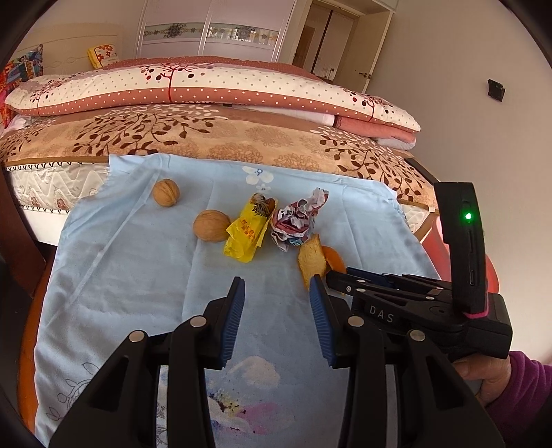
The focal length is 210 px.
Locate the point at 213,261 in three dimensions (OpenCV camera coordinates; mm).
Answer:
(-63, 34, 203)

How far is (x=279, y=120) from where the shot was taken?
52.2cm

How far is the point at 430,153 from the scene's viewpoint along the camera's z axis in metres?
1.333

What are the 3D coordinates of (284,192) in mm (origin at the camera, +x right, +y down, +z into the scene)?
(12, -54, 321)

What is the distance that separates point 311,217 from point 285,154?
23.3 centimetres

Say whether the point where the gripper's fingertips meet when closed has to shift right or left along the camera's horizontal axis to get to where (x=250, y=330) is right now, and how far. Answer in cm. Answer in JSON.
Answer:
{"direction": "left", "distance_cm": 2.2}

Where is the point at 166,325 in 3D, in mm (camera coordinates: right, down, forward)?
(-91, 80, 144)

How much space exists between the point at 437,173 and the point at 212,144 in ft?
5.509

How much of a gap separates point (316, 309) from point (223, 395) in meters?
0.104

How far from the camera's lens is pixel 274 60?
1.880m

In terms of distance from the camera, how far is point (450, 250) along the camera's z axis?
96mm

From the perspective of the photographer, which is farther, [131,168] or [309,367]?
[131,168]

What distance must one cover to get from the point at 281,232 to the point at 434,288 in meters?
0.159

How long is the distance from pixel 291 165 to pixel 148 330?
366 mm

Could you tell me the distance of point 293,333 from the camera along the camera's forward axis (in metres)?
0.170

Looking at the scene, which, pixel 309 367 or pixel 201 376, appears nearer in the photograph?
pixel 201 376

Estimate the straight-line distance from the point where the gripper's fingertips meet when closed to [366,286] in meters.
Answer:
0.072

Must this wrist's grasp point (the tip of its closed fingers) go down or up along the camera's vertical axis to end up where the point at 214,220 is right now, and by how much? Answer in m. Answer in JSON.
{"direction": "up", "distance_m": 0.042}

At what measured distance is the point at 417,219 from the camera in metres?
0.572

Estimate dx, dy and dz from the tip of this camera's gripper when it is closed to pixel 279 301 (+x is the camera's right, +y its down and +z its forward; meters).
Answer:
(0.003, 0.035, 0.060)

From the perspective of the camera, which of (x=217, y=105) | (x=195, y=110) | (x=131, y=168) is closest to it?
(x=131, y=168)

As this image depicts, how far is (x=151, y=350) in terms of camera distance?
6.2cm

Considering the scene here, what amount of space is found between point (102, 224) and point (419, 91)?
89.43 inches

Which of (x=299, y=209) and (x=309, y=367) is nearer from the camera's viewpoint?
(x=309, y=367)

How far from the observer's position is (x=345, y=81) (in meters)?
2.447

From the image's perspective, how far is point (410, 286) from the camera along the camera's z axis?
16.5 cm

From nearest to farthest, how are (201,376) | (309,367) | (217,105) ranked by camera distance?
1. (201,376)
2. (309,367)
3. (217,105)
